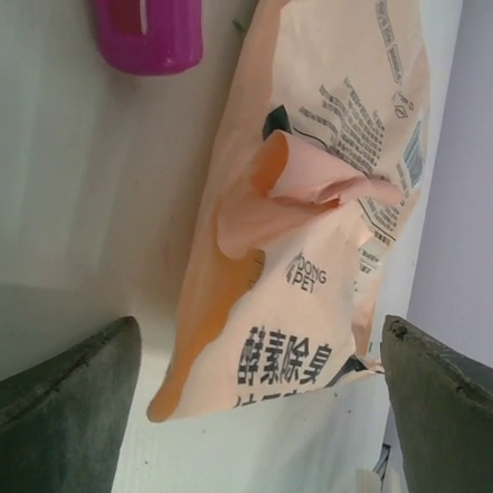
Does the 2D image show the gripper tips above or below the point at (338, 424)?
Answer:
Above.
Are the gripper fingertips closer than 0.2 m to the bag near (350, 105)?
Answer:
Yes.
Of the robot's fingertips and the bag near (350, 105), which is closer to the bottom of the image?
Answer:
The robot's fingertips.
